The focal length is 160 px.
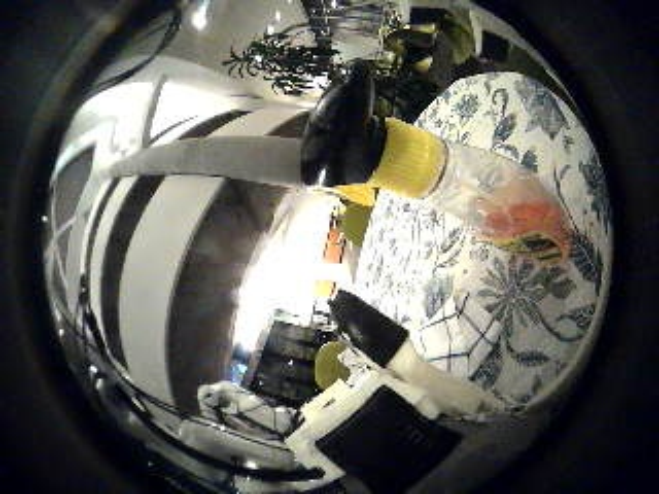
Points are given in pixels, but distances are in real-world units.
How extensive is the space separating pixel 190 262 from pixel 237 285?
124.9 centimetres

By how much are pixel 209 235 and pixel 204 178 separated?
90.2 cm

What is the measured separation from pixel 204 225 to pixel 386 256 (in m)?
2.160

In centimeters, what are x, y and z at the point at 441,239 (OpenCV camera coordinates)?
(21.2, -0.7, 25.3)

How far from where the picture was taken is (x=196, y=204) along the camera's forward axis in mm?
1601

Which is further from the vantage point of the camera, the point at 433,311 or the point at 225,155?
the point at 225,155

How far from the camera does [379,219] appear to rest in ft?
2.150

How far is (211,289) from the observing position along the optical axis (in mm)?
1961

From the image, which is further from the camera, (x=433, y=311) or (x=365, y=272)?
(x=365, y=272)

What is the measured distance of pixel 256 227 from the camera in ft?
9.509

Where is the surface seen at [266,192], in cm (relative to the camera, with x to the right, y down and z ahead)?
(-121.1, -100.0, 285.7)

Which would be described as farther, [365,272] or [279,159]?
[279,159]

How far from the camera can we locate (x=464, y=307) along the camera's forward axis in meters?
0.165

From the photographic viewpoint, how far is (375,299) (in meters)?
0.498

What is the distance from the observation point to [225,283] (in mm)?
2303

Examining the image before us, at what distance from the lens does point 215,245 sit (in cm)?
195.0

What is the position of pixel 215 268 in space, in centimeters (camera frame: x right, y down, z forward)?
(-171.3, 38.3, 202.3)

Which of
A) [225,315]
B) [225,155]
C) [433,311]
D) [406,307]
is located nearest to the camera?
[433,311]

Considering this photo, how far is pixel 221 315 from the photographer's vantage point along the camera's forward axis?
2.237 meters

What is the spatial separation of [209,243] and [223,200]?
641 millimetres

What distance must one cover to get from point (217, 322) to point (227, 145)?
108.39 inches

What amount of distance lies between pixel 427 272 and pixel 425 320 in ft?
0.303

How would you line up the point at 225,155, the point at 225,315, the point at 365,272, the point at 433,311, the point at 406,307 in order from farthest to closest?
the point at 225,315
the point at 225,155
the point at 365,272
the point at 406,307
the point at 433,311
